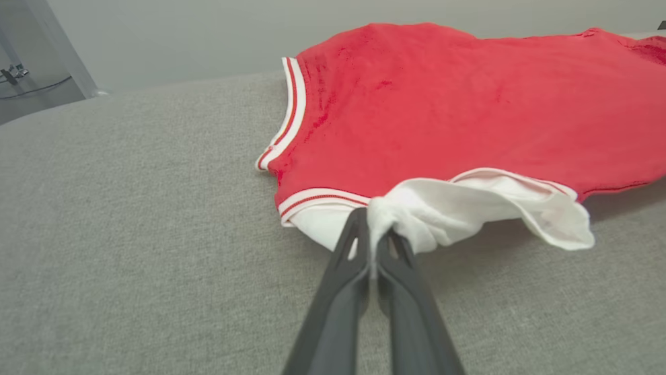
Input: Check if pixel (3, 145) is closer to camera than pixel (513, 294). Yes or no?
Output: no
Input: Distance from camera to pixel (107, 195): does it exceed 10 centimeters? Yes or no?
Output: yes
Input: Compare pixel (196, 117) with pixel (242, 248): which one is closer to the camera?
Output: pixel (242, 248)
Input: depth from camera for pixel (634, 198)
Measure in centimeters. Just the number.
Output: 20.2
Input: What depth would a depth sensor at the camera report for pixel (150, 217) in centimeters? Just the number.
Output: 22.2
